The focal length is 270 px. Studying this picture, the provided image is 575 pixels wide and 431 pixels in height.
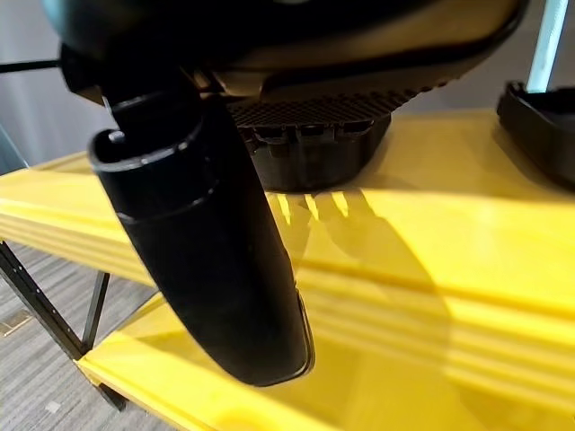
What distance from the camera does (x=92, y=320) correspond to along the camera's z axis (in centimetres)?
65.8

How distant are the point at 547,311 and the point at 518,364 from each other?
26 millimetres

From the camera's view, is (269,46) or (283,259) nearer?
(269,46)

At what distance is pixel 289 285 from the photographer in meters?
0.081

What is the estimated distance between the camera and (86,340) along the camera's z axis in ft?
2.138

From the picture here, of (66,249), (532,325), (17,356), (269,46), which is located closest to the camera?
(269,46)

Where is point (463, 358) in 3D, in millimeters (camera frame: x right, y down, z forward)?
(83, 65, 127)

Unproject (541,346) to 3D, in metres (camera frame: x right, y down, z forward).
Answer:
(0.106, 0.052, 0.110)

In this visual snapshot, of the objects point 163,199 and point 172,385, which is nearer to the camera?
point 163,199

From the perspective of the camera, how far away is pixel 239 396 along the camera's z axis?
0.465m

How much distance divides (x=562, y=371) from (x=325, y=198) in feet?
0.528

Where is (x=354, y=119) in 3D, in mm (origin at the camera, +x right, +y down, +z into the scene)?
(20, -29, 78)

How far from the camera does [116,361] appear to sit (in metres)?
0.585

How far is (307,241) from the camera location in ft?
0.563

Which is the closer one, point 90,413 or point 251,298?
point 251,298

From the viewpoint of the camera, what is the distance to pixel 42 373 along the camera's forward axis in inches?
32.57

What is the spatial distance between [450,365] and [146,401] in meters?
0.552

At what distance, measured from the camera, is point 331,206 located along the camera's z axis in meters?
0.209

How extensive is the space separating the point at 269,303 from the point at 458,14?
2.79 inches

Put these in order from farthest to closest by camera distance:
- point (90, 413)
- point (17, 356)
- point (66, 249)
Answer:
point (17, 356) → point (90, 413) → point (66, 249)

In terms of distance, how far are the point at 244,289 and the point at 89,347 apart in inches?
31.50

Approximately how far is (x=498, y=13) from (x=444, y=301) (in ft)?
0.381

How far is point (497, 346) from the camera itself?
118 millimetres
